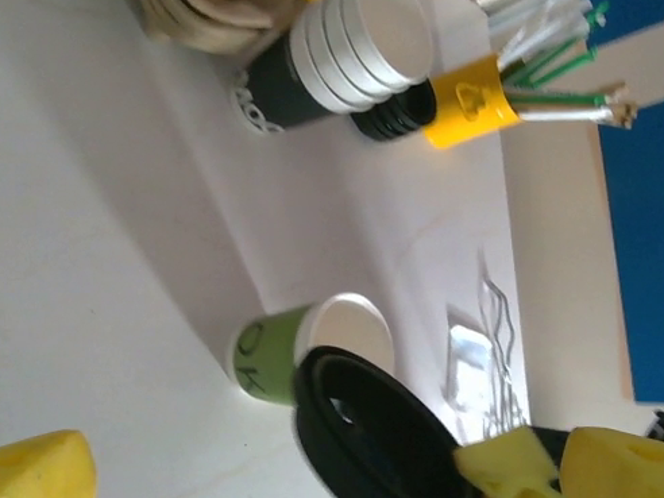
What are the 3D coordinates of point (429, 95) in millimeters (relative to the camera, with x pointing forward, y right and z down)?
(586, 107, -168)

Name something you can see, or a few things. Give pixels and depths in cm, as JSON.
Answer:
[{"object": "cup", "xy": [290, 348], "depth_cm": 34.9}]

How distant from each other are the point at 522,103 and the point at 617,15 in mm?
326

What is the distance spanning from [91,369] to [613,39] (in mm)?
836

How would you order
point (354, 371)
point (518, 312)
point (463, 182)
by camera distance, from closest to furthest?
point (354, 371), point (463, 182), point (518, 312)

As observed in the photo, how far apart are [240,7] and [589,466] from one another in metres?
0.369

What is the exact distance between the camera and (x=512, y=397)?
0.737 metres

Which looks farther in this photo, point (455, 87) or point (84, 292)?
point (455, 87)

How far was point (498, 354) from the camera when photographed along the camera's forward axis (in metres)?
0.728

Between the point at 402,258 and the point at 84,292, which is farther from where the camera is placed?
the point at 402,258

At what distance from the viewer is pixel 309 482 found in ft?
1.502

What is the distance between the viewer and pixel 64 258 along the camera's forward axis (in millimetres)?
340

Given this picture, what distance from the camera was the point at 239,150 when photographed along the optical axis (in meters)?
0.461

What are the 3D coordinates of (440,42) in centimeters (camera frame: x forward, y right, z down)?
(77.0, 15.6, -29.6)

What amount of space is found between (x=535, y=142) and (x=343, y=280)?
507mm

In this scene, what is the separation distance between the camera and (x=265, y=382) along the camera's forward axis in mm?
375

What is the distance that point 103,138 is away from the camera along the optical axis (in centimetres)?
37.3

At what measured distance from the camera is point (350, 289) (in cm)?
53.6
